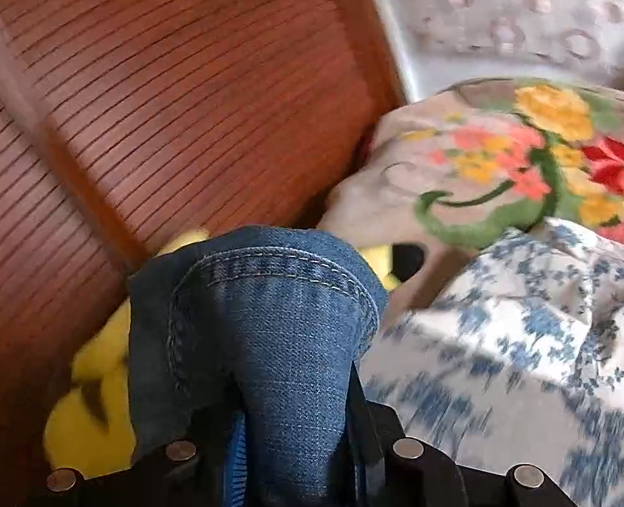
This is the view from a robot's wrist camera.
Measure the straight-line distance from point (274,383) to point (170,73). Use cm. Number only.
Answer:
51.3
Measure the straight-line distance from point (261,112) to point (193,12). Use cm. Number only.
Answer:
19.4
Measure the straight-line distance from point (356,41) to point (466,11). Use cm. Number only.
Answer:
104.4
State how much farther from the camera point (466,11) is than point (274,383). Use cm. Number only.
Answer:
132.1
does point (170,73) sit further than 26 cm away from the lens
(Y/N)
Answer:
Y.
